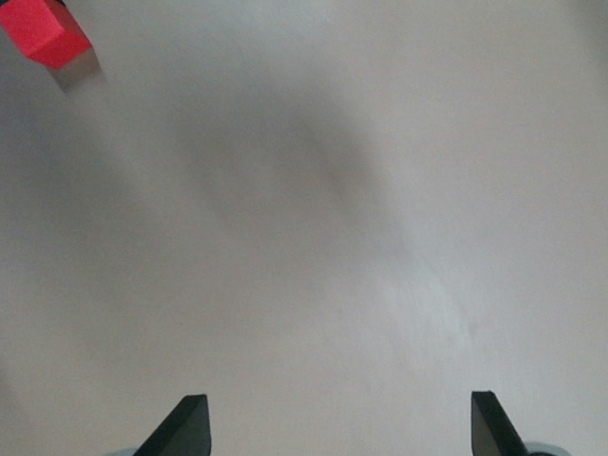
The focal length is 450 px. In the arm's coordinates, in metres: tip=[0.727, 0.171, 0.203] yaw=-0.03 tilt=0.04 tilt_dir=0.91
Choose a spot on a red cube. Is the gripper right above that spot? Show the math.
Red cube: pixel (43, 31)
Going straight down, the gripper lands at: (348, 291)
Error right in the image: about -0.208 m
Error up in the image: about 0.194 m
Image right, in the arm's axes = (cos(yaw), sin(yaw)) = (cos(-0.03), sin(-0.03)) = (1.000, -0.030)
Image up, in the arm's axes = (-sin(yaw), cos(yaw)) = (0.030, 1.000)
Move = error right * image right + error up * image up = -0.208 * (1.000, -0.030) + 0.194 * (0.030, 1.000) = (-0.202, 0.200) m
Target = tip + move = (0.727, 0.171) + (-0.202, 0.200) = (0.525, 0.371) m
Distance to move = sqrt((-0.202)^2 + 0.200^2) = 0.284 m
Lined up (within 0.02 m)? 0.284 >= 0.02, so no
